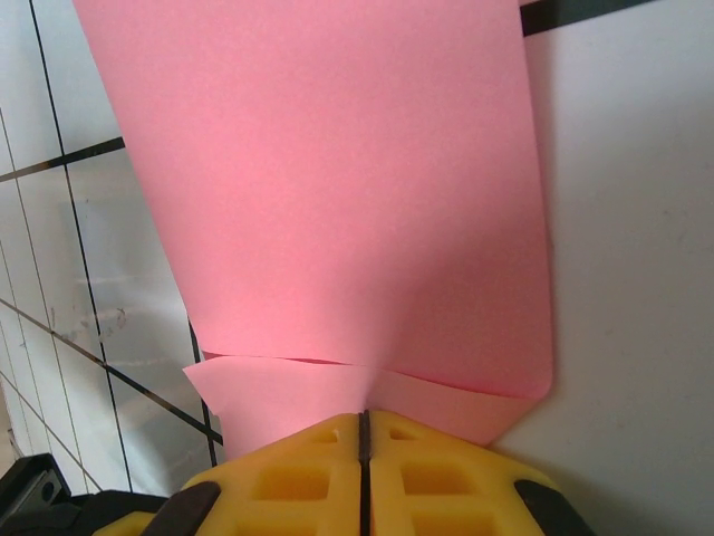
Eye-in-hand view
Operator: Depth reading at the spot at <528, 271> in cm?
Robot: 6.4
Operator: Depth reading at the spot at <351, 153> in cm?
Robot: 8.0
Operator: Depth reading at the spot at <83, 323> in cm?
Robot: 23.1
